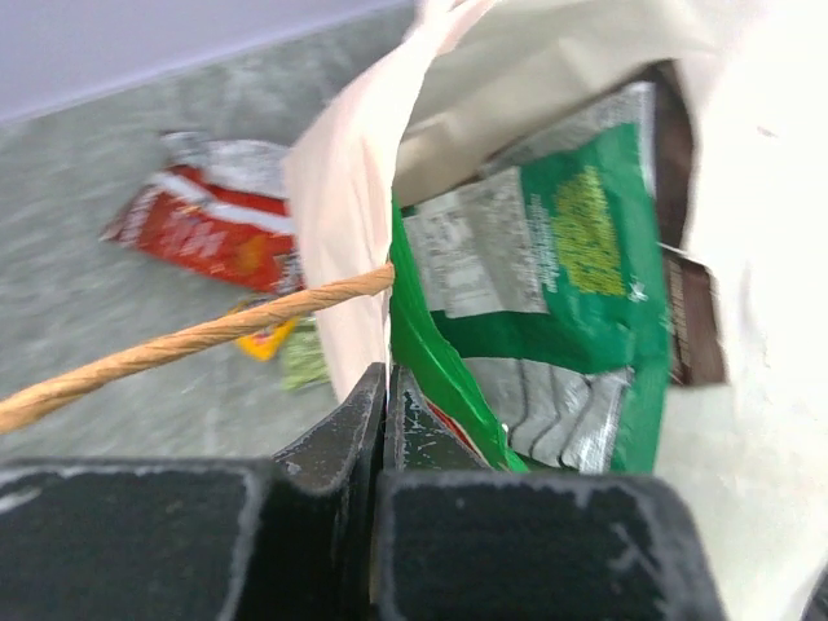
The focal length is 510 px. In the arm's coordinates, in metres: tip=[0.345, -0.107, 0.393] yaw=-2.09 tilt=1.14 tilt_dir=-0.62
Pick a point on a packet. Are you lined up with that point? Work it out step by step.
Packet: pixel (211, 214)
Spot straight below the gripper: (341, 428)
Gap right in the image ≈ -0.140 m
Gap up in the image ≈ 0.206 m
Image right, in the arm's axes = (cos(yaw), sin(yaw)) = (cos(-2.09), sin(-2.09)) = (-0.496, -0.868)
Image up, in the arm's axes = (-sin(yaw), cos(yaw)) = (0.868, -0.496)
Move = gap right · image right + gap up · image up = -0.140 · (-0.496, -0.868) + 0.206 · (0.868, -0.496) = (0.248, 0.019) m
Target = tip + move = (0.345, -0.107) + (0.248, 0.019) = (0.593, -0.088) m
Length of the move = √(0.248² + 0.019²) = 0.249 m
Lined up (within 0.02 m)? 0.249 ≥ 0.02, so no
